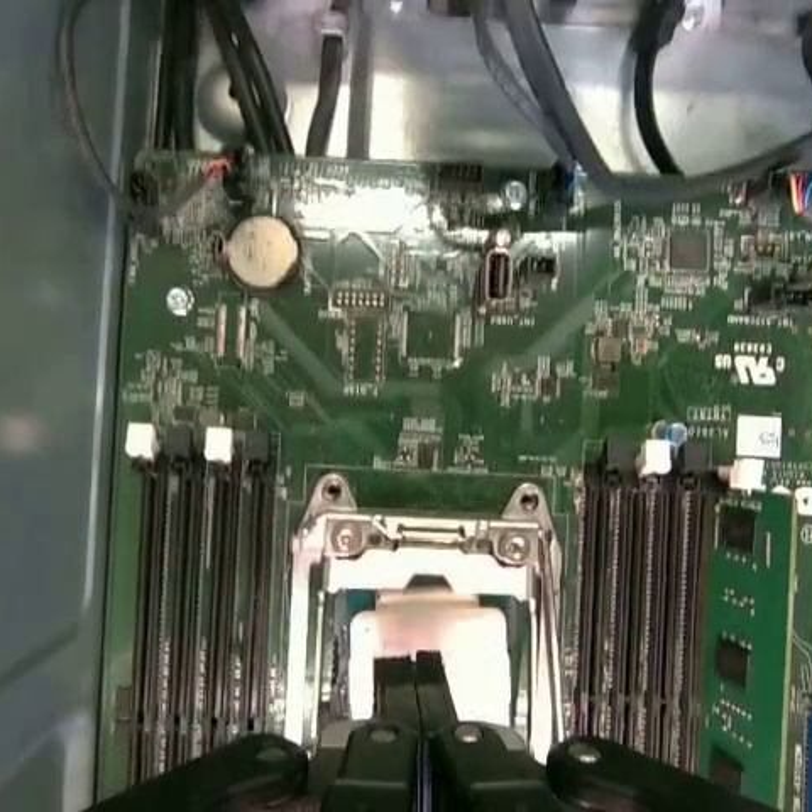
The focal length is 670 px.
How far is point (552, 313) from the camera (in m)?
0.193
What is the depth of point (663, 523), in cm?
18.7
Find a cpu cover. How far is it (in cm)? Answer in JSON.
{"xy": [418, 538], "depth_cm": 18.5}
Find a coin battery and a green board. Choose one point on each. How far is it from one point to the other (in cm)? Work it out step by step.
Coin battery: at (261, 251), depth ~ 18.7 cm
Green board: at (395, 374), depth ~ 19.2 cm
Gap in the image plane ~ 5.1 cm
Depth gap = 19.2 - 18.7 = 0.5 cm
Total distance = sqrt(gap in the image plane**2 + depth gap**2) = sqrt(5.1**2 + 0.5**2) = 5.1 cm
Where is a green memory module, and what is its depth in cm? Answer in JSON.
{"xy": [750, 626], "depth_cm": 16.9}
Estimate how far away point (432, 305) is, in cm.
19.3
